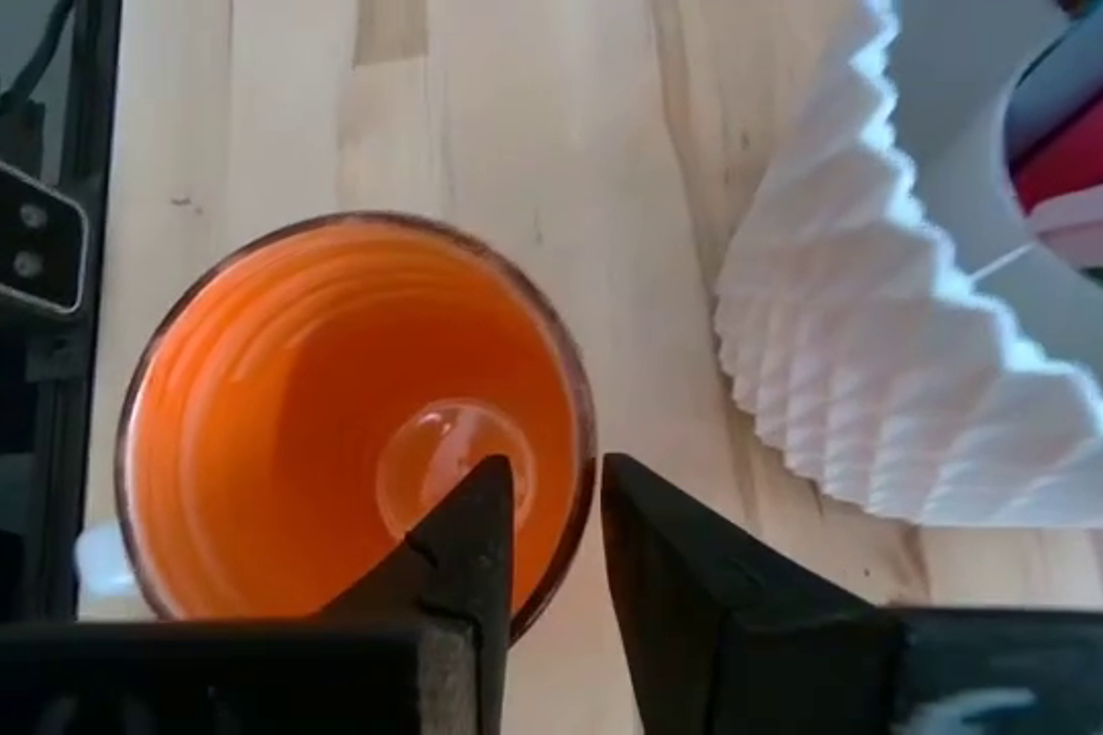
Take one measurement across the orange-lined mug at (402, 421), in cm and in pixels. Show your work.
Actual span ≈ 8.6 cm
Edges: (124, 407), (594, 432)
Apparent span = √((594 − 124)² + (432 − 407)²) = 471 px
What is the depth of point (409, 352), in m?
0.174
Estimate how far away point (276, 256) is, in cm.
12.9
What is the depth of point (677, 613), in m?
0.073
